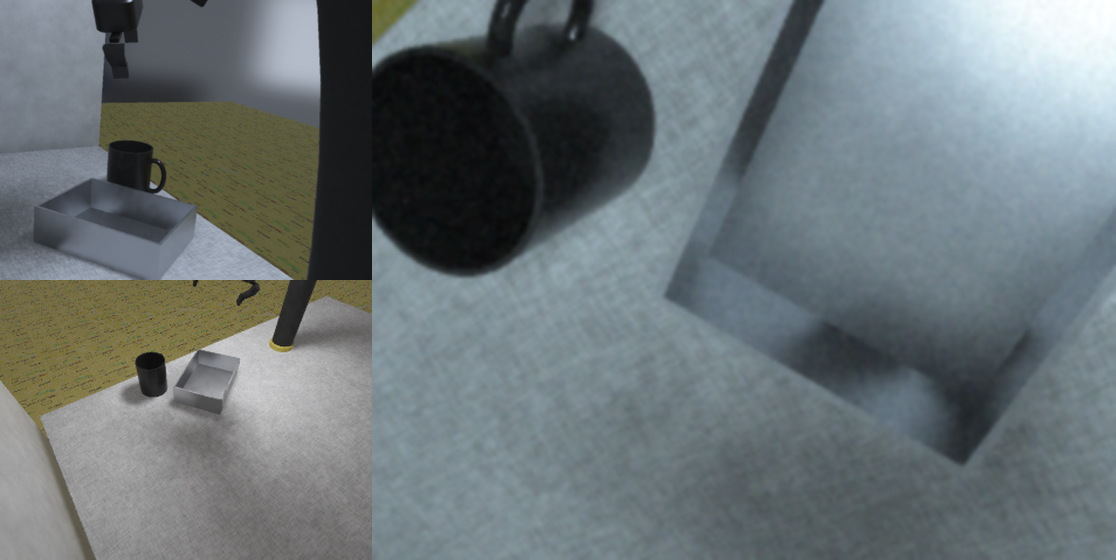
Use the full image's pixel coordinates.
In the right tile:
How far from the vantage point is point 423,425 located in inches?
20.58

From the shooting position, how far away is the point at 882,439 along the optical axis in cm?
43.1

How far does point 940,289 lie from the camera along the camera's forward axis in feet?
1.294

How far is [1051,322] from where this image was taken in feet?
1.165

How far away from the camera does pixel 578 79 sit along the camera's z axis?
0.352 m

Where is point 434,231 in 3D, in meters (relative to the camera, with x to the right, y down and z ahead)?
(-0.133, -0.021, 0.363)

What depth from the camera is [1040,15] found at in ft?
1.143

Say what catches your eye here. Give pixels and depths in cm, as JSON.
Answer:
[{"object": "bin", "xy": [981, 120], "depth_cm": 36.7}, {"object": "mug", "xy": [475, 151], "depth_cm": 41.4}]

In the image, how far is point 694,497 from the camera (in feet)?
1.567

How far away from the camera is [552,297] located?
1.513 ft
